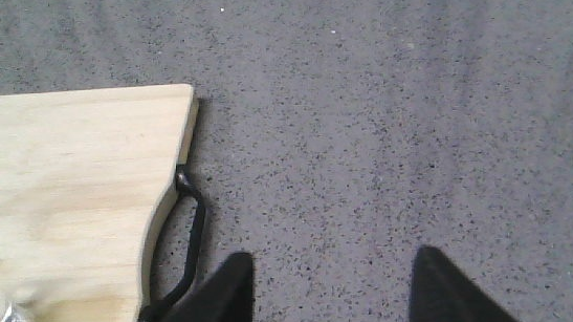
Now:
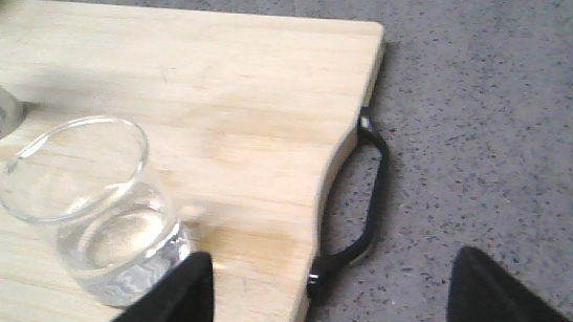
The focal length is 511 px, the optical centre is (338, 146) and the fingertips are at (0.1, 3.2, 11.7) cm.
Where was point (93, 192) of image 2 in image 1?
out of view
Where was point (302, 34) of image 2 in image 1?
[117, 104]
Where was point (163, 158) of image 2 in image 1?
out of view
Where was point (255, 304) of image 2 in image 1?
out of view
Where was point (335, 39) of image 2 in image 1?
[150, 105]
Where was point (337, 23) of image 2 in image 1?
[150, 89]
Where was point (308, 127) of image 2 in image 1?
[128, 193]
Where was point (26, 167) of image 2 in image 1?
out of view
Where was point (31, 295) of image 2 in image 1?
out of view
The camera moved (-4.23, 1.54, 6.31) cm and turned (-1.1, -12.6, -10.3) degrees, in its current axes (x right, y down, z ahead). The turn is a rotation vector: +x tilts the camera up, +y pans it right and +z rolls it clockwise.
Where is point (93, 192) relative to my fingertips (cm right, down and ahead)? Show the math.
Same point in image 1: out of view, so can't triangulate
Estimated depth ≈ 20.5 cm
Right of the camera = (x − centre x) × depth / focal length = (93 − 338) × 20.5 / 511 = -9.8 cm
Down from the camera = (y − centre y) × depth / focal length = (192 − 146) × 20.5 / 511 = 1.8 cm
Offset = (right, down, depth) − fingertips = (-9.8, 1.8, 20.5) − (0.1, 3.2, 11.7) = (-9.9, -1.4, 8.8) cm
Is that point where the fingertips would close? no
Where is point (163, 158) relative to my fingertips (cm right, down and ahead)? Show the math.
Same point in image 1: out of view, so can't triangulate
Estimated depth ≈ 26.2 cm
Right of the camera = (x − centre x) × depth / focal length = (163 − 338) × 26.2 / 511 = -9.0 cm
Down from the camera = (y − centre y) × depth / focal length = (158 − 146) × 26.2 / 511 = 0.6 cm
Offset = (right, down, depth) − fingertips = (-9.0, 0.6, 26.2) − (0.1, 3.2, 11.7) = (-9.1, -2.6, 14.5) cm
Is that point where the fingertips would close? no
